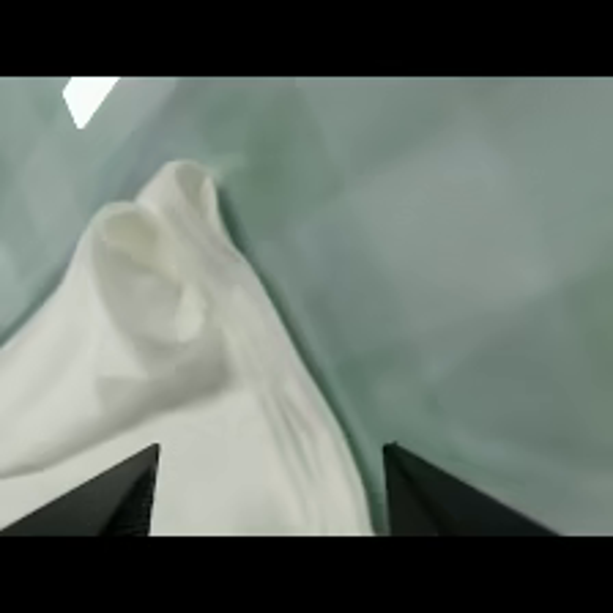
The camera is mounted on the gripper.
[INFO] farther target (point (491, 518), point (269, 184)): point (269, 184)
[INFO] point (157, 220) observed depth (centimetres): 20.2
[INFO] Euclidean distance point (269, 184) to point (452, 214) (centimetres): 5.6
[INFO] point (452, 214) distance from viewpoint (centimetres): 14.2
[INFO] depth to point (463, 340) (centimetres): 15.0
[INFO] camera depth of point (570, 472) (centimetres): 14.1
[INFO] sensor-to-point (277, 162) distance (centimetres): 17.2
